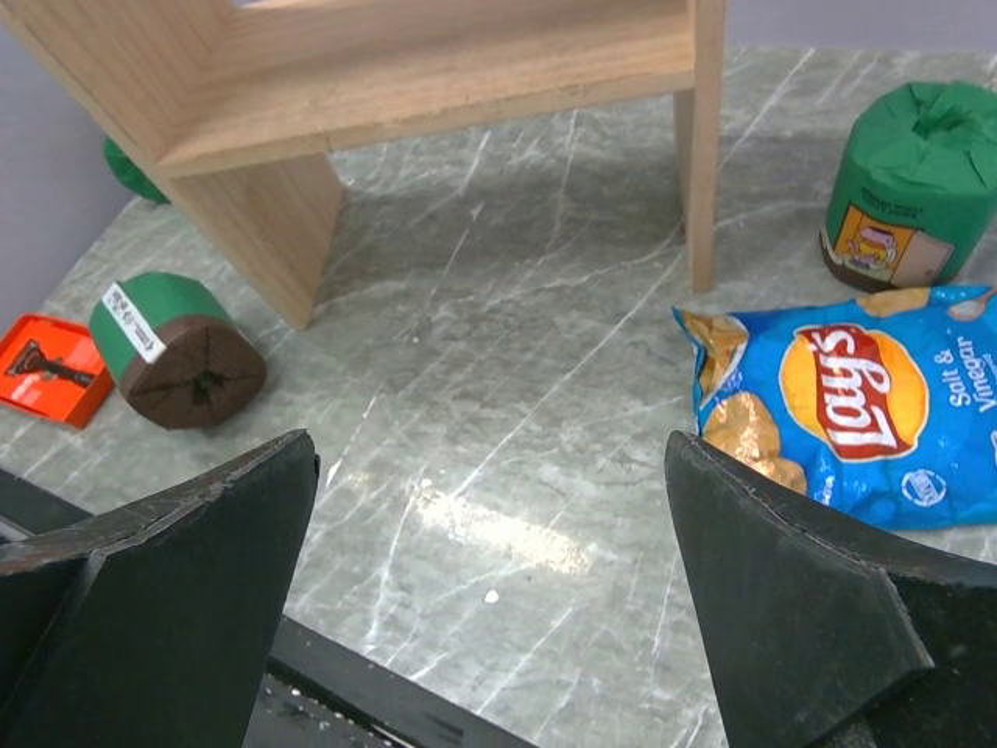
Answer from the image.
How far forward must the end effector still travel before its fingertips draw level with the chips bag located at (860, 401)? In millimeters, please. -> 172
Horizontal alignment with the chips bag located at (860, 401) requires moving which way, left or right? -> right
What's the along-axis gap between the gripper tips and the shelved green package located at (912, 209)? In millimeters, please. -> 264
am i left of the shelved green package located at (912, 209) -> yep
